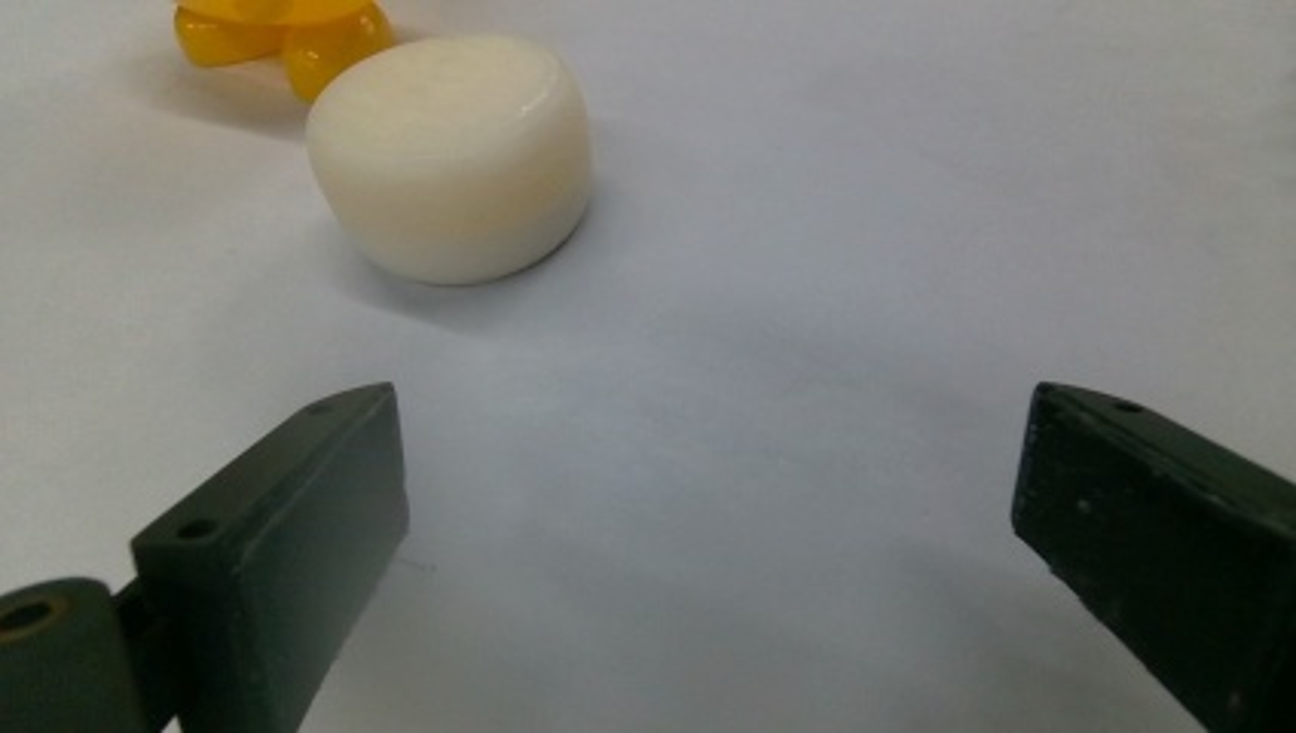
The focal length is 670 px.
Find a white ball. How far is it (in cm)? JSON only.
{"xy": [447, 126], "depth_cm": 14.3}
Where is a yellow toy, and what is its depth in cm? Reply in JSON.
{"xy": [322, 35], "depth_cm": 21.5}
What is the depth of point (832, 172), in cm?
18.6
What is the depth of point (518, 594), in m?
0.12
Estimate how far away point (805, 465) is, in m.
0.13
